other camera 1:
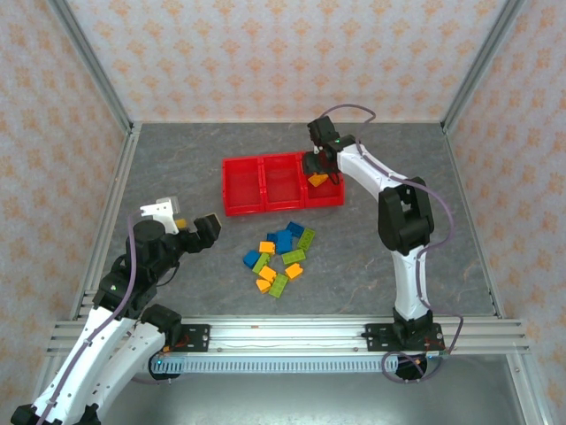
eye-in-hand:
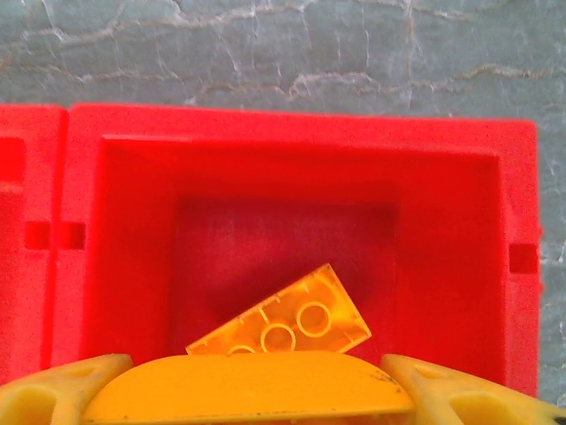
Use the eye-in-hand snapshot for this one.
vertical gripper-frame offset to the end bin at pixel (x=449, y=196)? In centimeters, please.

Up by 3.2 cm.

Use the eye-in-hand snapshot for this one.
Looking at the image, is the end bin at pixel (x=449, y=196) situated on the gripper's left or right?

Right.

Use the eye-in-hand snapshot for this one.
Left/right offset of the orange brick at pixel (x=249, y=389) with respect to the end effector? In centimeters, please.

Left by 0.2 cm.

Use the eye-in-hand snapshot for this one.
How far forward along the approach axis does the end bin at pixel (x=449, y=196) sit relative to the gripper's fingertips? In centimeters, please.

3.7 cm.

